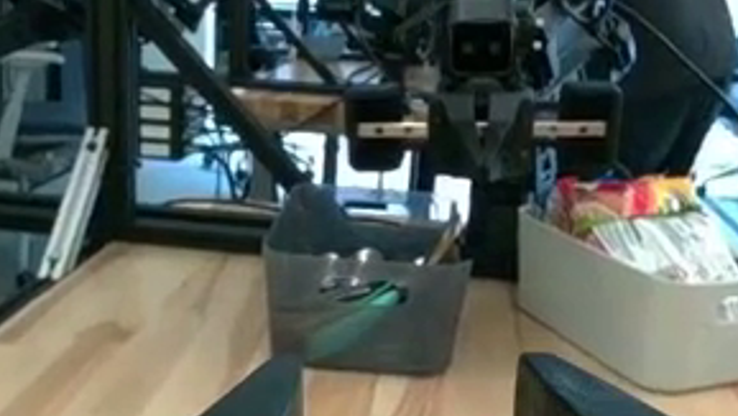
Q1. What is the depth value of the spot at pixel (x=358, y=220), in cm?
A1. about 72.1 cm

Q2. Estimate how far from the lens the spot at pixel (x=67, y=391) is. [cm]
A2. about 49.6 cm

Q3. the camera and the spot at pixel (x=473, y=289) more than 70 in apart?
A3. no

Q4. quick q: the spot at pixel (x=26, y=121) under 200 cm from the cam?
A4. no

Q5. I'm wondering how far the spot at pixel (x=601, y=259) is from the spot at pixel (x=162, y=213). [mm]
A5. about 442 mm

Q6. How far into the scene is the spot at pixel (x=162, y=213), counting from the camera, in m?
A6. about 0.822 m

